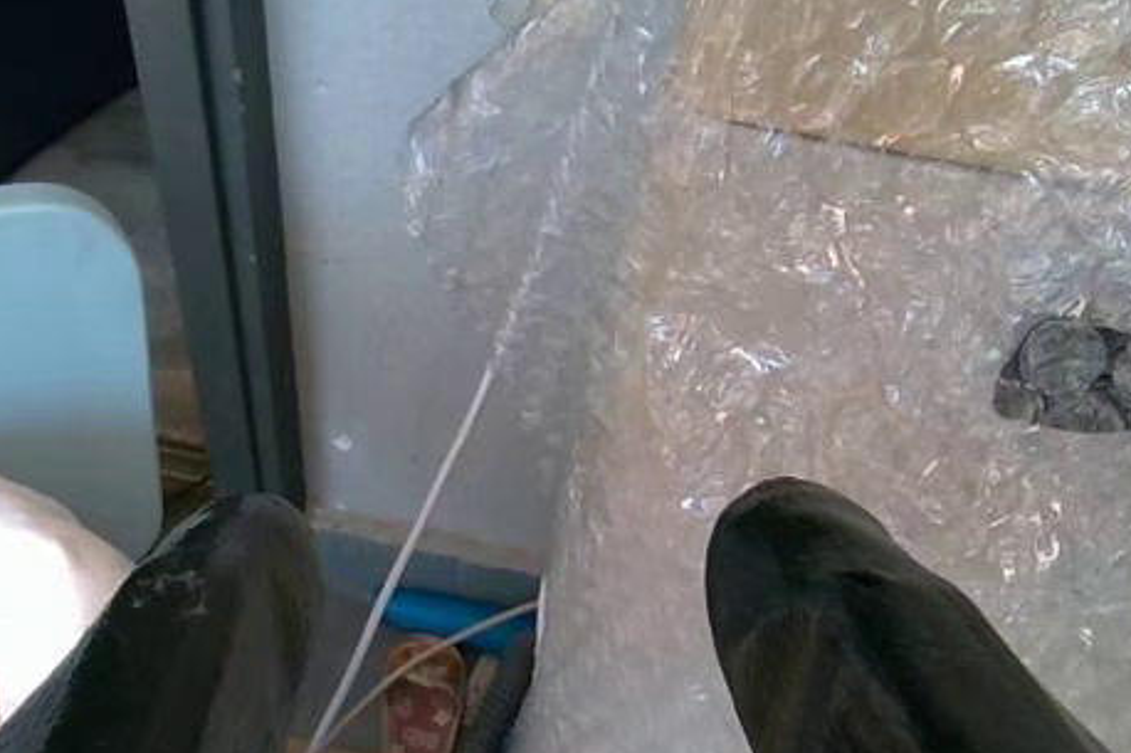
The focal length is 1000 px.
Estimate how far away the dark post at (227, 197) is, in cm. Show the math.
Actual span ≈ 9.2 cm
Opposite edges: (162, 206), (277, 191)
Span in the image = √((277 − 162)² + (206 − 191)²) = 116 px
Distance from the camera = focal length × actual span ÷ span in the image = 1000 × 9.2 ÷ 116 = 79.3 cm
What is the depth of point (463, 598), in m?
0.978
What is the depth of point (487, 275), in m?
0.201
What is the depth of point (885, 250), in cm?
14.2
